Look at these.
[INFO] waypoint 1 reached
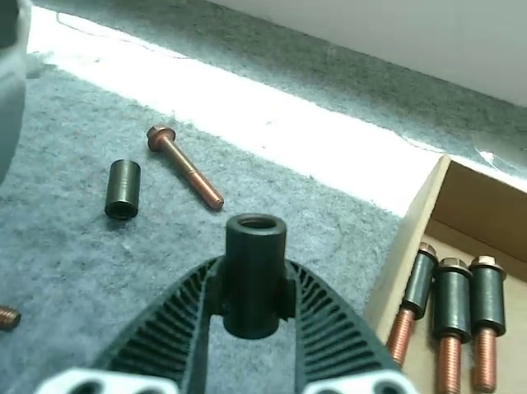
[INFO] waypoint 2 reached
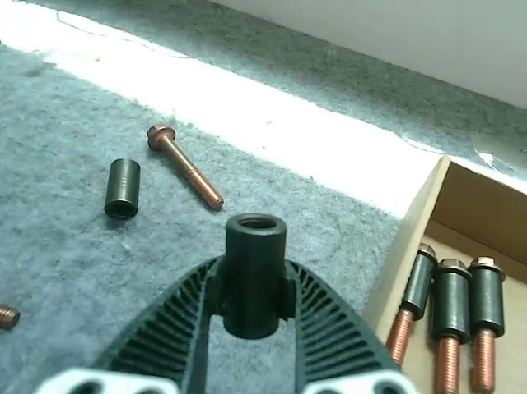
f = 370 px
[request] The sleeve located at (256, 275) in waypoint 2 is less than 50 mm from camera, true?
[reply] No.
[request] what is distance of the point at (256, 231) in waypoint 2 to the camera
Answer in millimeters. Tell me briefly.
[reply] The depth is 113 mm.
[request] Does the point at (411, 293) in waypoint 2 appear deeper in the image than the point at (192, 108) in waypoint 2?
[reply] No.
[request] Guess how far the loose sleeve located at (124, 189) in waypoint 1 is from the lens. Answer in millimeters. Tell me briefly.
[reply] 216 mm.
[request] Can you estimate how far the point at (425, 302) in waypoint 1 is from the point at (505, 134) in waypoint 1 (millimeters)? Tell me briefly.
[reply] Around 234 mm, point to point.
